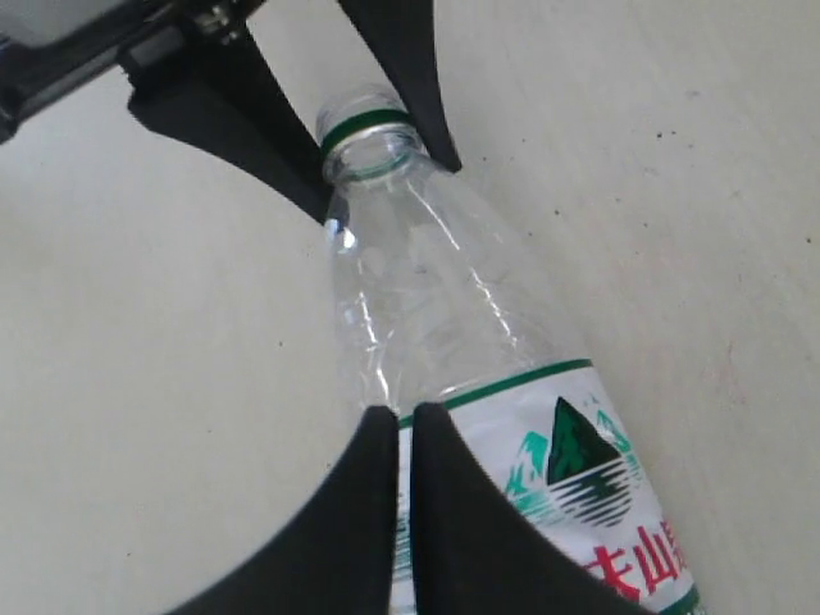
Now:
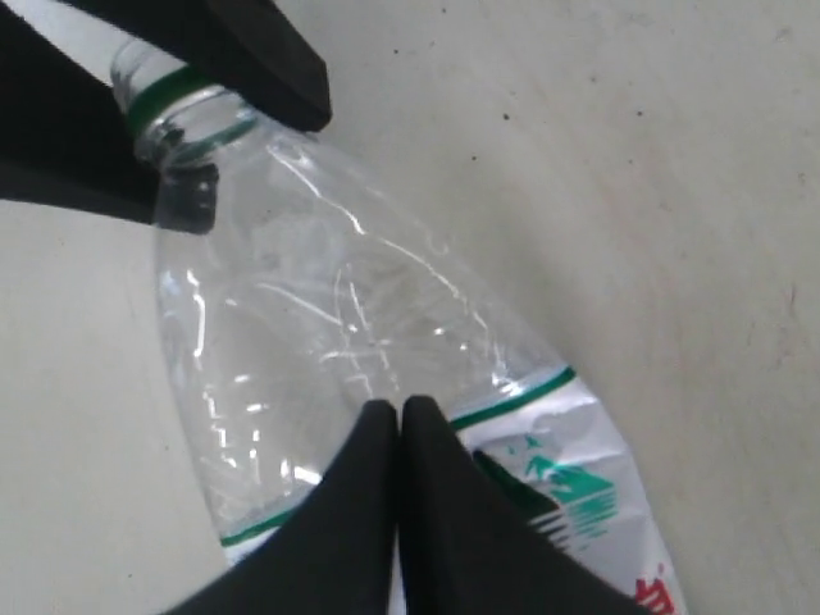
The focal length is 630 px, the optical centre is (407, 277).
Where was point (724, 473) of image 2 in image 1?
[682, 457]
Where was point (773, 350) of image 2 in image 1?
[714, 383]
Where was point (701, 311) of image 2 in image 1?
[676, 357]
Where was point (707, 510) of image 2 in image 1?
[670, 482]
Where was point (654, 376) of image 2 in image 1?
[644, 394]
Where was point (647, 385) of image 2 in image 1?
[639, 399]
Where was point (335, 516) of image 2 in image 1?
on the gripper
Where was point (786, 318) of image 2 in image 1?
[722, 364]
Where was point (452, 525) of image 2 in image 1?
on the gripper
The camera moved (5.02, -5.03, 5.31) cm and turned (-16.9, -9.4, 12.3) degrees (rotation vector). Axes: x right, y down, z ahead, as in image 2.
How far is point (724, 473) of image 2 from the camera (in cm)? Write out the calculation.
In image 1: (682, 457)
Lens distortion: small
With the camera's turn undone = (682, 457) rotated by (16.9, 9.4, -12.3) degrees = (821, 197)
Parallax in y = 197 - 473 = -276 px
Pixels from centre = 197 - 277 = -80 px
Depth = (focal length * move down - pixels from centre * move ahead) / parallax = (630 * (-5.03) - (-80) * 5.31) / (-276) = (-3168.9 - (-424.8)) / (-276) = -2744.1 / (-276) = 9.9 cm
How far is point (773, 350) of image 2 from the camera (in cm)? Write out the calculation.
In image 1: (714, 383)
Lens distortion: small
With the camera's turn undone = (714, 383) rotated by (16.9, 9.4, -12.3) degrees = (855, 110)
Parallax in y = 110 - 350 = -240 px
Pixels from centre = 110 - 277 = -167 px
Depth = (focal length * move down - pixels from centre * move ahead) / parallax = (630 * (-5.03) - (-167) * 5.31) / (-240) = (-3168.9 - (-886.77)) / (-240) = -2282.13 / (-240) = 9.5 cm
